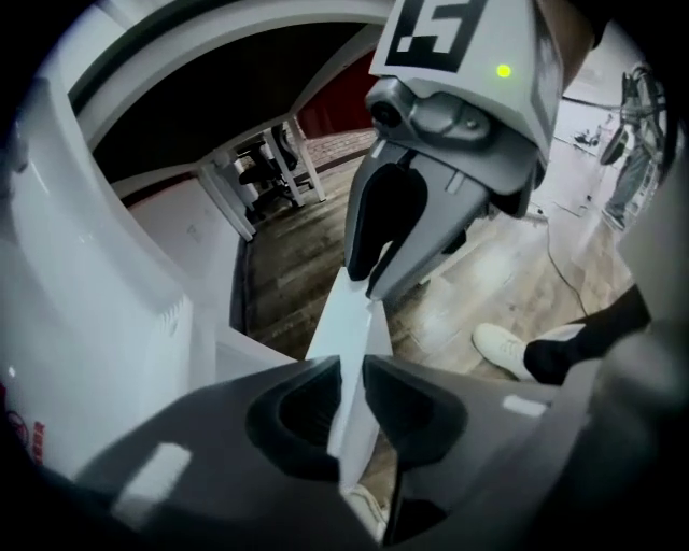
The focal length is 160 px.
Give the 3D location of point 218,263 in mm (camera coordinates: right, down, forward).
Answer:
(-632, -58, 668)

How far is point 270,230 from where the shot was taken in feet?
3.957

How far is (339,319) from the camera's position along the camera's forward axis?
130mm

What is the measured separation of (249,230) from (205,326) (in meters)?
1.003

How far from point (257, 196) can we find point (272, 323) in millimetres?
1926

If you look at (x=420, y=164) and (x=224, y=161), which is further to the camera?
(x=224, y=161)

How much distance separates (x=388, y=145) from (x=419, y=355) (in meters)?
0.506

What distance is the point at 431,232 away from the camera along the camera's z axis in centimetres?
7.9

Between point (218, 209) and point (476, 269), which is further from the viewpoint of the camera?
point (218, 209)

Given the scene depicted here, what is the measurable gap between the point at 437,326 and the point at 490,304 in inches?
8.47

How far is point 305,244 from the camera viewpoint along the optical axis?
3.058 feet

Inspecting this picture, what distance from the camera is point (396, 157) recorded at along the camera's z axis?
0.092 meters

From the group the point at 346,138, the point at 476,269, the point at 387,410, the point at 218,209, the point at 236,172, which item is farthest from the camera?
the point at 346,138

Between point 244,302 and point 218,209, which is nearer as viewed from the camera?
point 244,302

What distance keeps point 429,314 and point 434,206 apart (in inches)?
19.88

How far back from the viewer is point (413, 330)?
0.481 metres

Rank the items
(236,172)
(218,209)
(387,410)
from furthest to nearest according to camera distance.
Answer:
(236,172)
(218,209)
(387,410)

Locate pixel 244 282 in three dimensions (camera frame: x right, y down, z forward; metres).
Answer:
(-0.593, 0.043, 0.845)

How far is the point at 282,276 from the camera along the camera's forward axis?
0.805 meters

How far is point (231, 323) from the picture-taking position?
0.556m

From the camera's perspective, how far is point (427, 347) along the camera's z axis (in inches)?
17.28

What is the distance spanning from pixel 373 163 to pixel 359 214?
0.041m

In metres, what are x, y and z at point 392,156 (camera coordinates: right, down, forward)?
(0.030, -0.081, 0.094)
